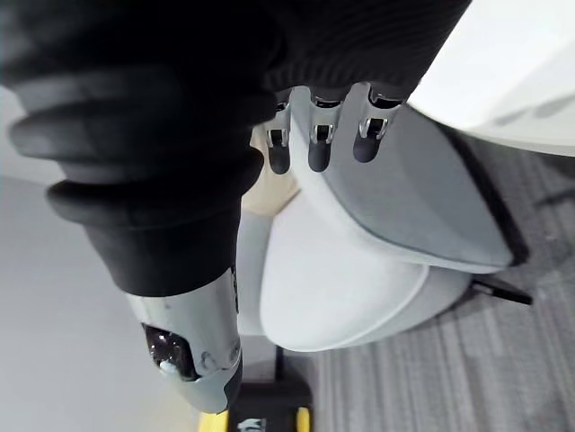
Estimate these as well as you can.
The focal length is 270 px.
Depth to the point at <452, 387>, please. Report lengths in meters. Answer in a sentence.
From the lens, the point at <452, 387> is about 0.670 meters away.
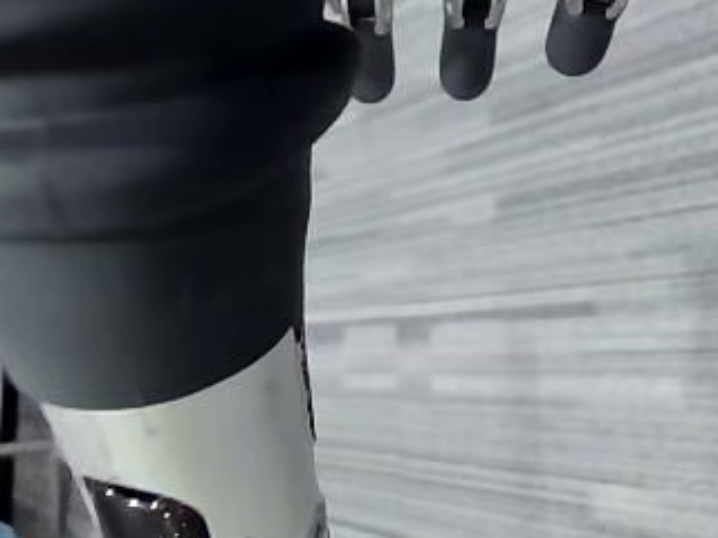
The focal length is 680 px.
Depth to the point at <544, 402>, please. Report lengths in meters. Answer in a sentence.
From the lens, the point at <544, 402> is about 0.715 meters away.
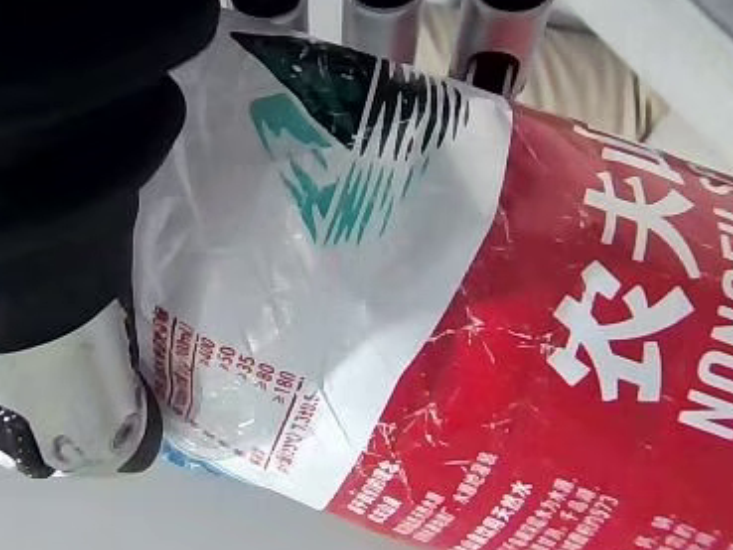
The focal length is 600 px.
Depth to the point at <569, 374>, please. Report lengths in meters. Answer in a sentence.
From the lens, the point at <569, 374> is about 0.084 meters away.
